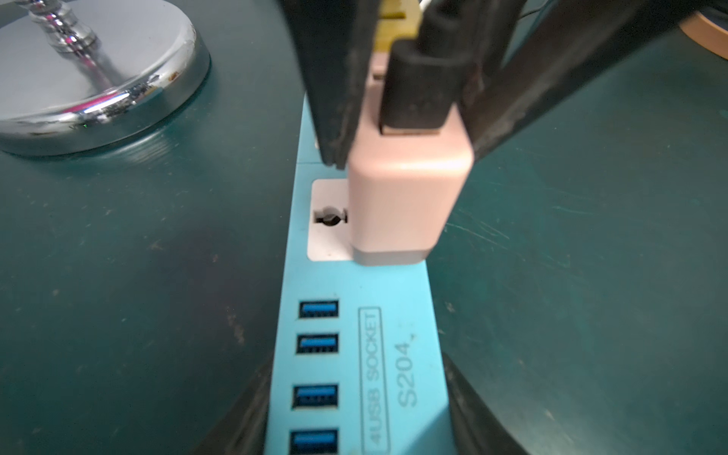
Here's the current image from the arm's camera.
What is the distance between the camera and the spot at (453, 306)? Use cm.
Around 10.5cm.
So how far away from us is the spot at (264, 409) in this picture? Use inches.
2.6in or so.
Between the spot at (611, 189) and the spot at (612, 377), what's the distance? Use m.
Somewhere around 0.089m.
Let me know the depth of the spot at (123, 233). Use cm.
It's 12.3cm away.
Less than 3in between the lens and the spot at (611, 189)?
no
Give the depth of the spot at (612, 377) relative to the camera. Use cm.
The depth is 9.3cm.
